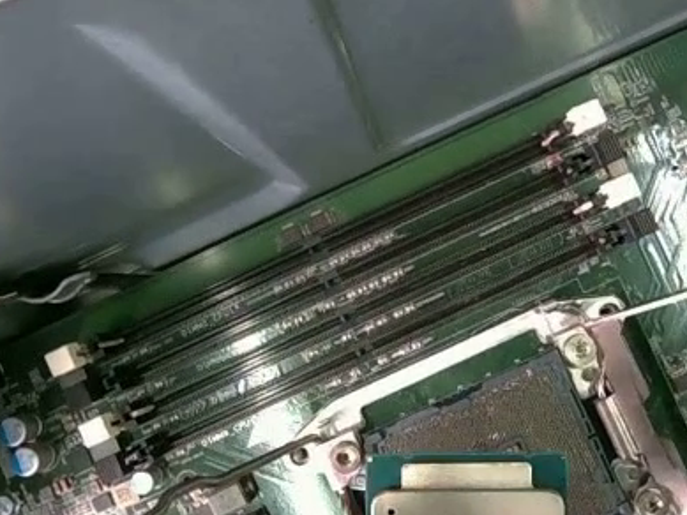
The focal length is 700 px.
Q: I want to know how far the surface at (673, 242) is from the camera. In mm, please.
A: About 184 millimeters.
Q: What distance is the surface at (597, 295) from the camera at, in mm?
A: Estimated at 186 millimeters.
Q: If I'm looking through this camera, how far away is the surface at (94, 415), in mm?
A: 192 millimeters from the camera.
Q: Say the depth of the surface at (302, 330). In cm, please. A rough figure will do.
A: Its depth is about 20 centimeters.
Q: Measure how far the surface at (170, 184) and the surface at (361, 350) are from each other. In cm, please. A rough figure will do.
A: approx 7 centimeters
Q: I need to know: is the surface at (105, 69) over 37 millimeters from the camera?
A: yes
